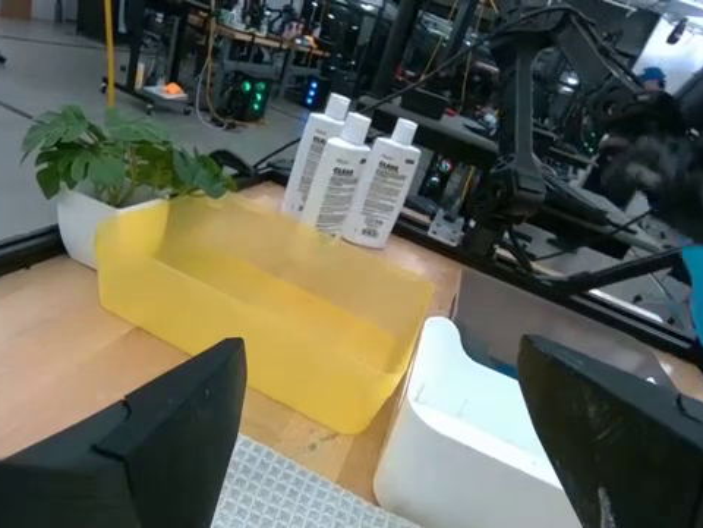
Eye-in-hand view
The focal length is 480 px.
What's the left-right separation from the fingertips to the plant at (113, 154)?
left: 7.0 inches
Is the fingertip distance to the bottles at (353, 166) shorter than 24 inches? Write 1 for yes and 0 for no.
1
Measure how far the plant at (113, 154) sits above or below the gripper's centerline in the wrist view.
up: 0.6 inches
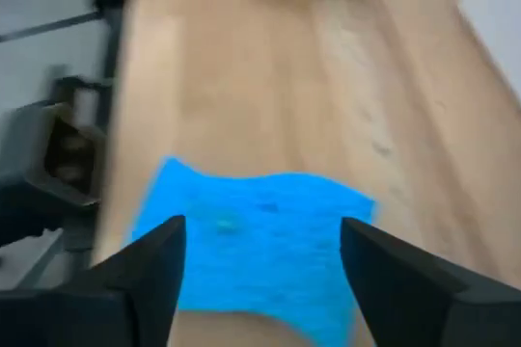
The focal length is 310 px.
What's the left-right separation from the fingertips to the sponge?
left: 0.1 inches
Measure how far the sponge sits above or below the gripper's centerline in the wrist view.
down: 1.4 inches
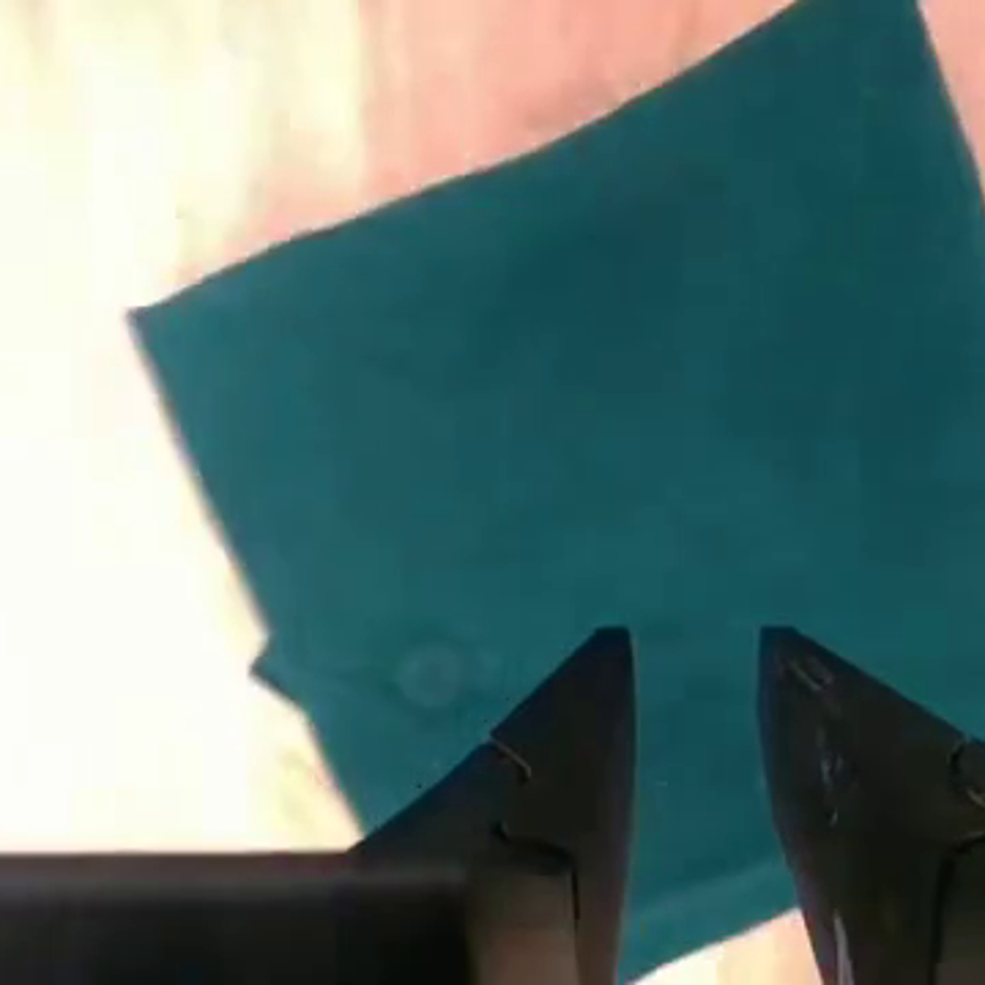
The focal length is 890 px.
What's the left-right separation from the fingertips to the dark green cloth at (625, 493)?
left: 0.3 inches
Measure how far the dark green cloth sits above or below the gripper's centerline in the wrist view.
up: 0.4 inches
